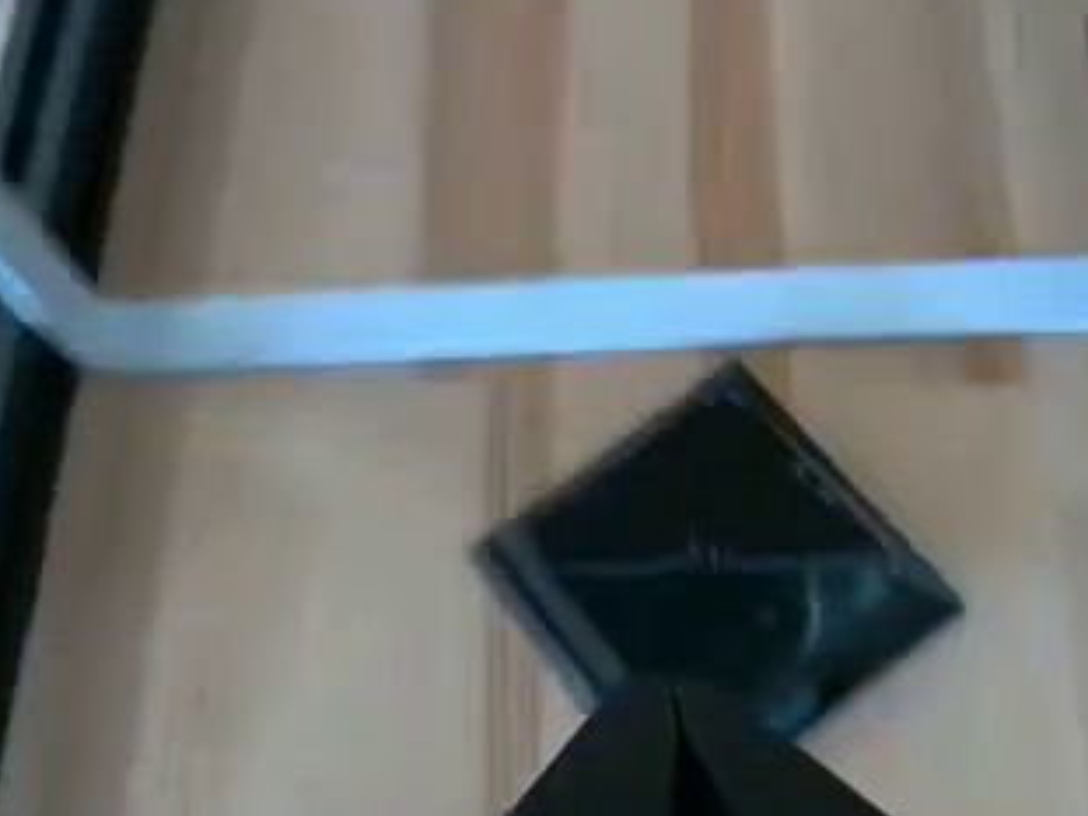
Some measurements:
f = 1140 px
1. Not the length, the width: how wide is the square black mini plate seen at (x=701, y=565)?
5.5 cm
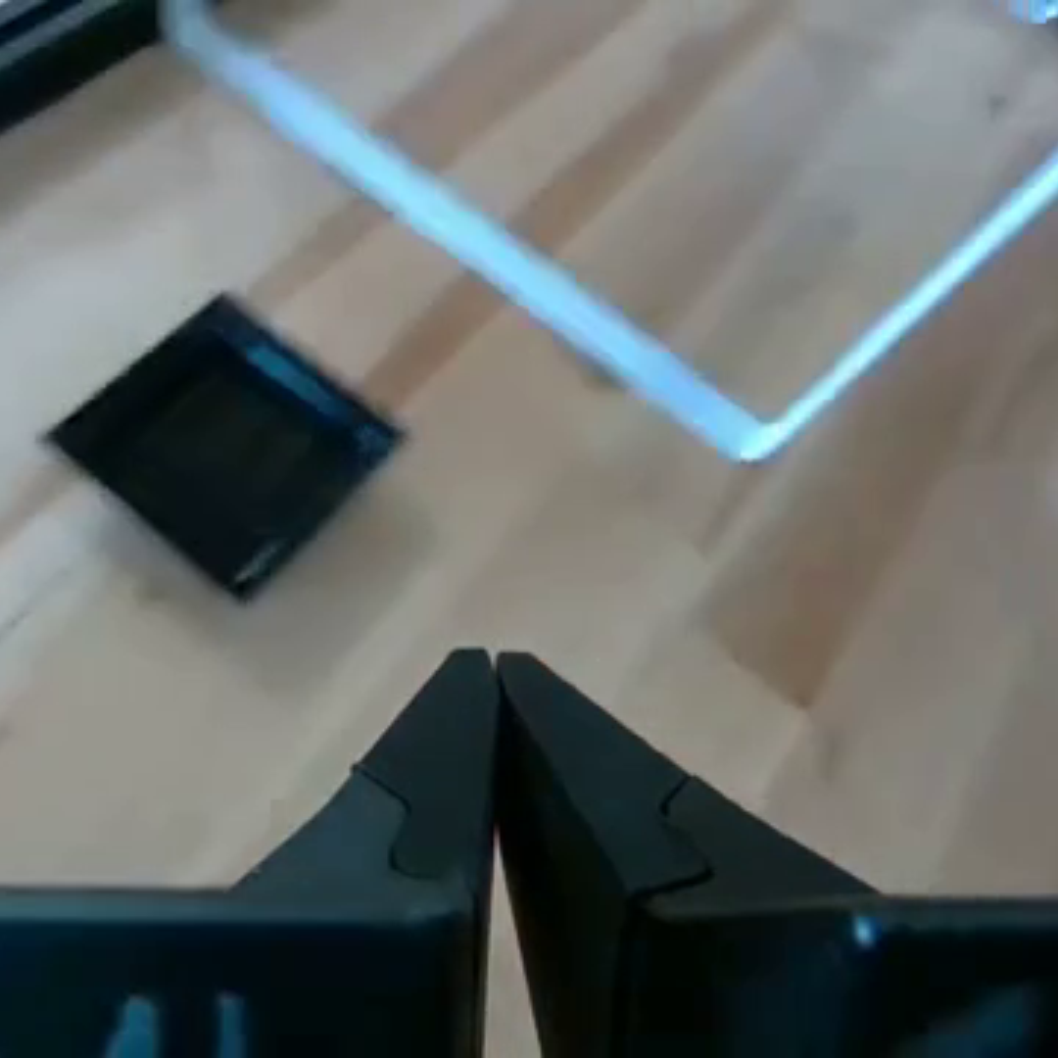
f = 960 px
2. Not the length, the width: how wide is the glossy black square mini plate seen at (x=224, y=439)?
5.8 cm
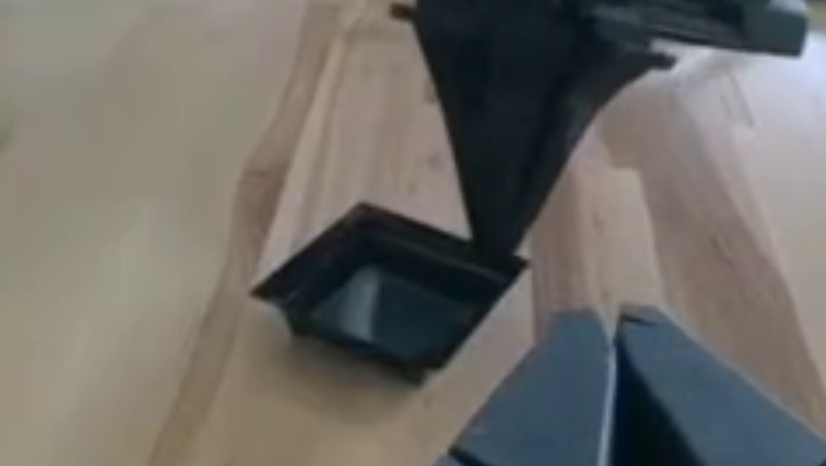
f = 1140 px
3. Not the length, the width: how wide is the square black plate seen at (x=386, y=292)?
6.1 cm
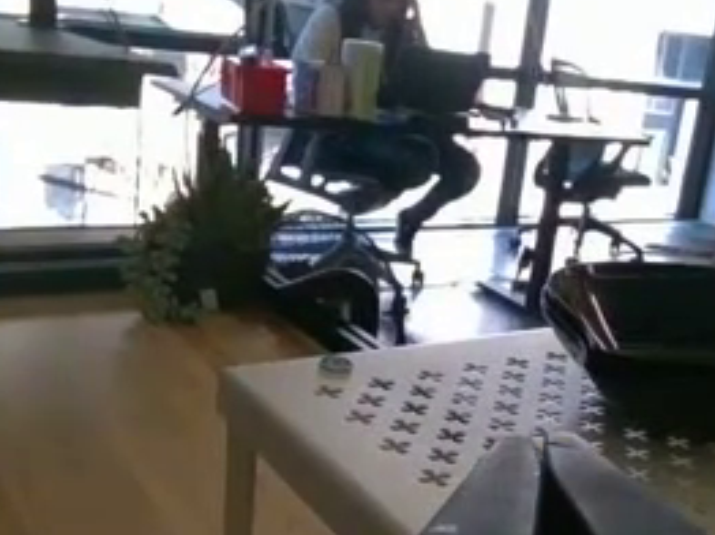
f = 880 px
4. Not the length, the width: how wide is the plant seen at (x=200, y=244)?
13.9 cm
